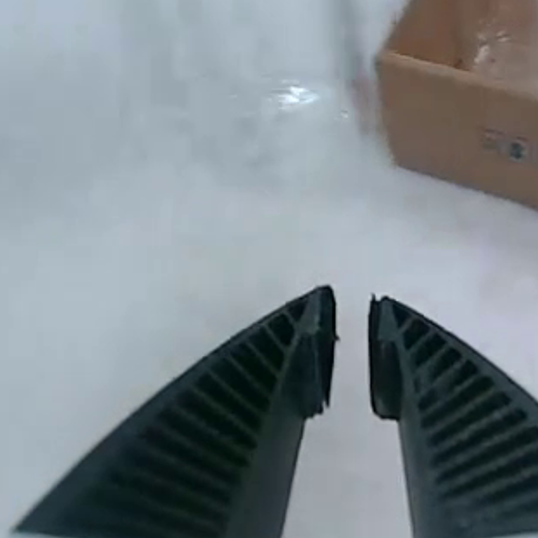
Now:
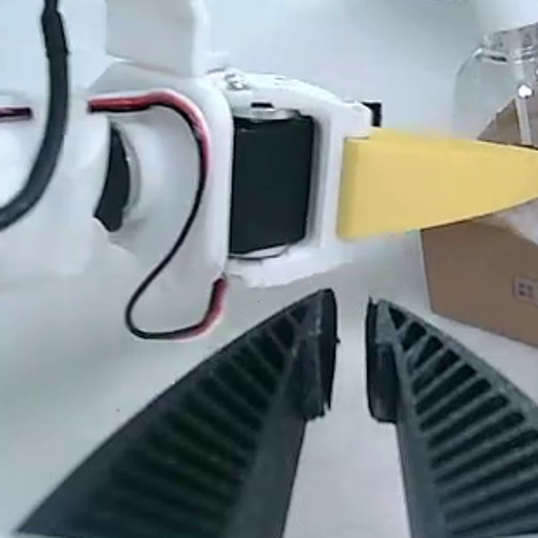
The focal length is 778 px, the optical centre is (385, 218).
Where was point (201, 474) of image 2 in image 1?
on the gripper
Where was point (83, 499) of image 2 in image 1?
on the gripper
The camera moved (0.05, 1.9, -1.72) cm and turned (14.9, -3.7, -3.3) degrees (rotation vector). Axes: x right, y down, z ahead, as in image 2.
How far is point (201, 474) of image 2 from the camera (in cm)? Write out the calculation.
In image 1: it moves with the camera, so can't triangulate
Depth by eye: about 9.2 cm
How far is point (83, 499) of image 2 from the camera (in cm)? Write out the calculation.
In image 1: it moves with the camera, so can't triangulate
Depth by eye: about 8.6 cm
